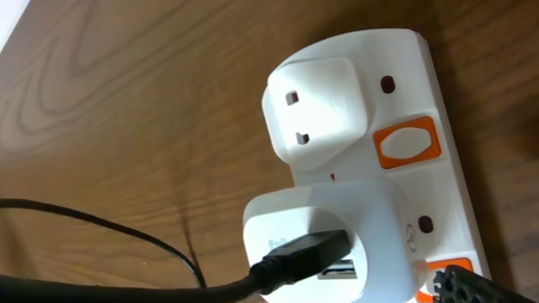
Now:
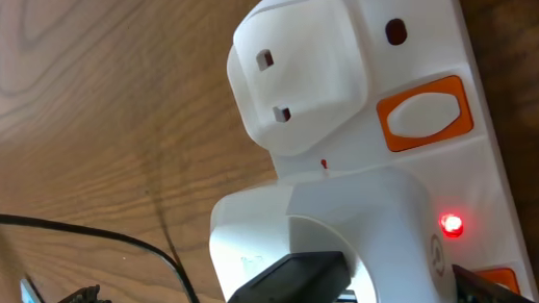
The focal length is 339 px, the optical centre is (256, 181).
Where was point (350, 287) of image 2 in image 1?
[348, 257]
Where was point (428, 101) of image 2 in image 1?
[409, 133]
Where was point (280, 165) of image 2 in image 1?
[298, 177]
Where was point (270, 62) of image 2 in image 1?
[295, 100]
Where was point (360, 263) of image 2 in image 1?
[357, 238]
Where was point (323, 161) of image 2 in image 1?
[332, 175]
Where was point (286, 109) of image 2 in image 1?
[306, 135]
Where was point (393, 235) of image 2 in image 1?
[380, 220]
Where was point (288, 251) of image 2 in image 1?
[306, 232]
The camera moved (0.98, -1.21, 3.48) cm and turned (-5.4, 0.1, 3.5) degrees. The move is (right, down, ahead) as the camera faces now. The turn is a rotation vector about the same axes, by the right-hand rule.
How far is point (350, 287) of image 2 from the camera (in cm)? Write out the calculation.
Match in image 1: (348, 257)
Lens distortion: small
Without the rotation = (348, 257) rotated by (5.4, -0.1, -3.5) degrees = (349, 218)
Parallax in y = 218 − 287 = -69 px
Pixels from centre = 218 − 181 = 37 px
Depth = (focal length × move down − pixels from centre × move ahead) ÷ parallax = (339 × (-1.21) − 37 × 3.48) ÷ (-69) = (-410.19 − 128.76) ÷ (-69) = -538.95 ÷ (-69) = 7.8 cm
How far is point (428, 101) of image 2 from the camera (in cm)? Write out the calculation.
Match in image 1: (409, 133)
Lens distortion: small
Without the rotation = (409, 133) rotated by (5.4, -0.1, -3.5) degrees = (407, 90)
Parallax in x = 407 − 428 = -21 px
Pixels from centre = 407 − 256 = 151 px
Depth = (focal length × move right − pixels from centre × move ahead) ÷ parallax = (339 × 0.98 − 151 × 3.48) ÷ (-21) = (332.22 − 525.48) ÷ (-21) = -193.26 ÷ (-21) = 9.2 cm
